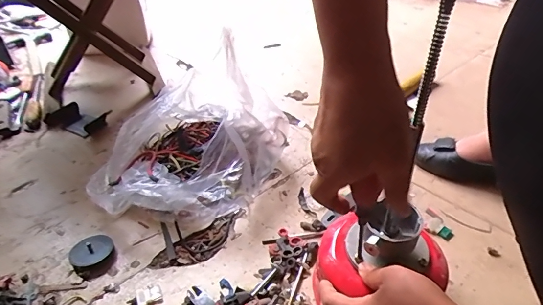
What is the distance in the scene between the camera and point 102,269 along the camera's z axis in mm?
518

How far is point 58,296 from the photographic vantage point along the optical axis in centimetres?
48.9

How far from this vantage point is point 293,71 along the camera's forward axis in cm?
100.5

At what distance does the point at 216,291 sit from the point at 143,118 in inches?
12.18

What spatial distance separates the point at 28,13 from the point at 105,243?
119.0 cm

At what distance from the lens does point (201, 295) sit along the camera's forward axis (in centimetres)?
47.1

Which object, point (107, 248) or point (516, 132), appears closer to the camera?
point (516, 132)

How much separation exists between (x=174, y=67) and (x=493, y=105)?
1.072 m

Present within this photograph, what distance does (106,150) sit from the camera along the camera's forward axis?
73.6cm

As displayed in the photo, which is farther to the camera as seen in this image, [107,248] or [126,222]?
[126,222]

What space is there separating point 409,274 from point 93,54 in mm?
1029

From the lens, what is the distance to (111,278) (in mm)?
509

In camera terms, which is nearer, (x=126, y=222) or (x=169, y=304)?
(x=169, y=304)

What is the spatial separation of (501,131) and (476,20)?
1539 mm

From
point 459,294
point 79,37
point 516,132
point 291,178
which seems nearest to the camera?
point 516,132

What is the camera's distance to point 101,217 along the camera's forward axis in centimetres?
60.7

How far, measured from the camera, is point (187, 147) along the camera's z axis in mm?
660

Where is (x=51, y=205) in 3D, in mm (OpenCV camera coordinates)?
(-357, 86, 626)

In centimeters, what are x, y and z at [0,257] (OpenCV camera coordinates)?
(-38.0, 14.7, 54.2)

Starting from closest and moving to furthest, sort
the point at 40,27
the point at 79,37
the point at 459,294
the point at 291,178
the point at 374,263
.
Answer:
the point at 374,263
the point at 459,294
the point at 291,178
the point at 79,37
the point at 40,27

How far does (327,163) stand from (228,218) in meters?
0.333

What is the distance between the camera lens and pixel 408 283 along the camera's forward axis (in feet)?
1.090

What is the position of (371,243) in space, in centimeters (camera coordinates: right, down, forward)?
(9.9, 9.1, 38.7)
